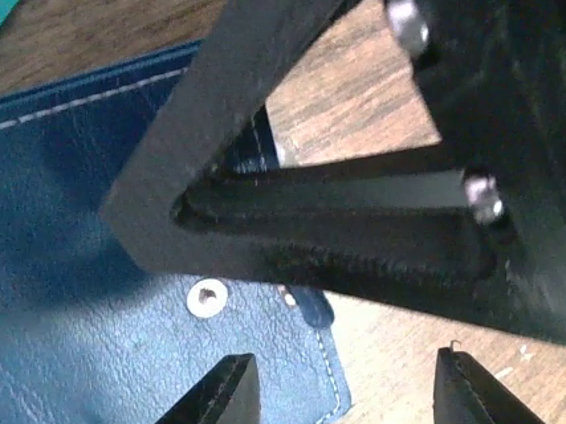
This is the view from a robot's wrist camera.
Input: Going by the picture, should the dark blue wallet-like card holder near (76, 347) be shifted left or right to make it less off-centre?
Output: Right.
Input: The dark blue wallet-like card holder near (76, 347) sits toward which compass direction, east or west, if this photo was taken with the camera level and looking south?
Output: East.
